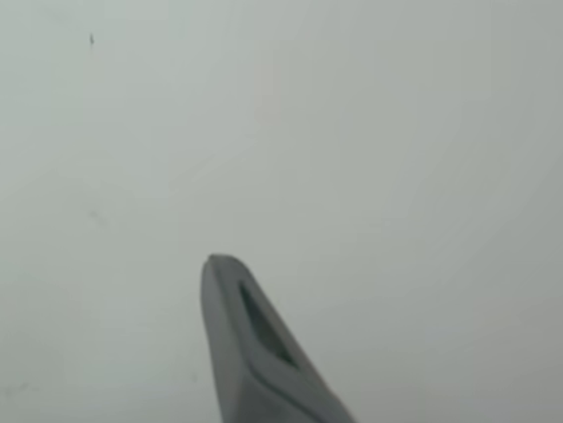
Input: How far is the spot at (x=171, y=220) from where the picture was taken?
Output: The camera is 61.4 cm from the spot at (x=171, y=220).
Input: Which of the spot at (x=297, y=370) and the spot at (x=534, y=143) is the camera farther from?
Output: Looks like the spot at (x=534, y=143).
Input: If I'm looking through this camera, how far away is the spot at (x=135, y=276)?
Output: Roughly 63.0 cm.
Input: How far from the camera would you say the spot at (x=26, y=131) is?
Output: The depth is 55.3 cm.
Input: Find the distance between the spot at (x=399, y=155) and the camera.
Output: It's about 63.2 cm away.
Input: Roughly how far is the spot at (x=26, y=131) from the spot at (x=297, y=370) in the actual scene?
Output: 52.7 cm
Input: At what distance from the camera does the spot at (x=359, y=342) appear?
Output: Depth: 70.6 cm.
